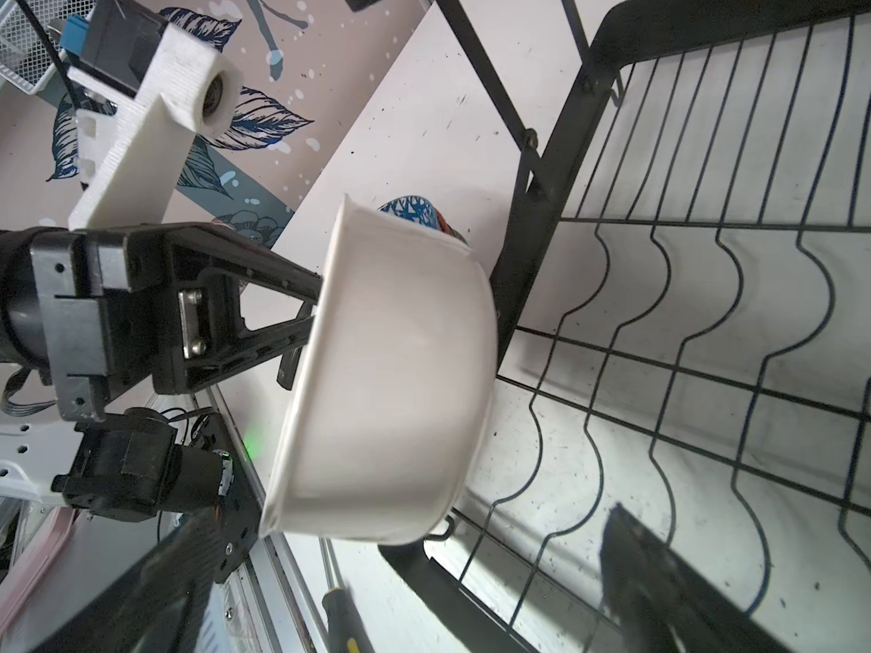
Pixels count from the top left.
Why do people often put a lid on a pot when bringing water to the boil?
A lid keeps heat in, so the water boils sooner.

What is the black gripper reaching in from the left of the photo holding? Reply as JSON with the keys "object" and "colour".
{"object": "bowl", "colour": "white"}

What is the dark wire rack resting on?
The dark wire rack is on a white surface.

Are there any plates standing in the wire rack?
No, there are no plates standing in the wire rack.

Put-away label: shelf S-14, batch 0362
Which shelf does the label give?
Shelf S-14

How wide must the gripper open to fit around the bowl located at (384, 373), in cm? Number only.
5.1

